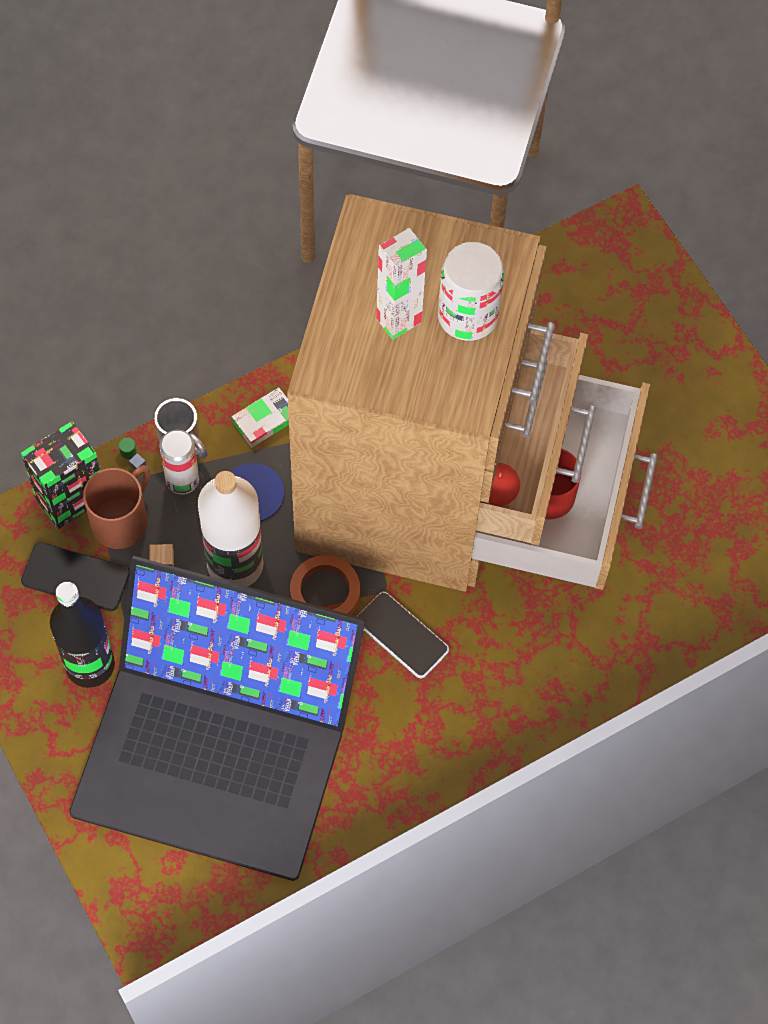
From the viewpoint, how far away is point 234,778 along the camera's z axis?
314.3 cm

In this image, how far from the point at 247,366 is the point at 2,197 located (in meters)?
0.65

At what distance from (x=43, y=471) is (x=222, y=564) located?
30.1cm

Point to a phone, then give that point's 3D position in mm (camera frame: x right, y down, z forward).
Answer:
(403, 635), at (30, 190, 3244)

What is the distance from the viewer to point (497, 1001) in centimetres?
375.3

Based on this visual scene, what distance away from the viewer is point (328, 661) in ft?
10.19

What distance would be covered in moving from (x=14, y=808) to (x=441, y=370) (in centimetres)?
148.9

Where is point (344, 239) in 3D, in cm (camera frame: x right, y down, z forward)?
(-5.4, -37.4, 290.1)

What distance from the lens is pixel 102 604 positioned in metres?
3.25

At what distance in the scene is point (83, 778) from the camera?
3.14m

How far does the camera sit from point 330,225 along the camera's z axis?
438.7cm

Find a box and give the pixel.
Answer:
(61, 473)

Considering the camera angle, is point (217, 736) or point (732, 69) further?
point (732, 69)

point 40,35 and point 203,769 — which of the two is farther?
point 40,35

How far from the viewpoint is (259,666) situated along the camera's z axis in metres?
3.14

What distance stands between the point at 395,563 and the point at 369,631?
11.2cm

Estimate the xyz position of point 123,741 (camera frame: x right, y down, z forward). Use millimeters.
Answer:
(-390, 343, 3163)

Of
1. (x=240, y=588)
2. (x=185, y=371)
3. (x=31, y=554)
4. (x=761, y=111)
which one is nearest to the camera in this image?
(x=240, y=588)

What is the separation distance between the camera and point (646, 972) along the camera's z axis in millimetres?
3779
